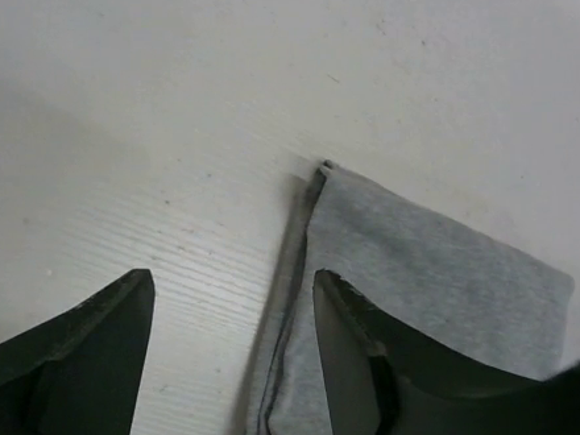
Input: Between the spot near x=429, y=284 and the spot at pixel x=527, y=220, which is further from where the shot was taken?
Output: the spot at pixel x=527, y=220
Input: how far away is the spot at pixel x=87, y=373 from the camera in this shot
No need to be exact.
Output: about 9cm
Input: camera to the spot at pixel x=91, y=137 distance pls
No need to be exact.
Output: about 24cm
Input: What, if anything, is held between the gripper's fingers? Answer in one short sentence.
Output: The gripper's fingers are open and not gripping anything.
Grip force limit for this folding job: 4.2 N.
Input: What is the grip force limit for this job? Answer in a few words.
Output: 4.2 N
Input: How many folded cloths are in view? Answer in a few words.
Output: One folded cloth
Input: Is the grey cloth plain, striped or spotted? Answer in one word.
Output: Plain
